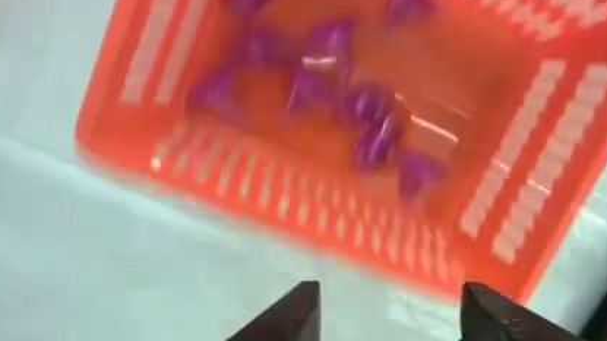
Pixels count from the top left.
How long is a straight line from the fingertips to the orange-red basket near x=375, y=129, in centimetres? Something like 10.6 centimetres.
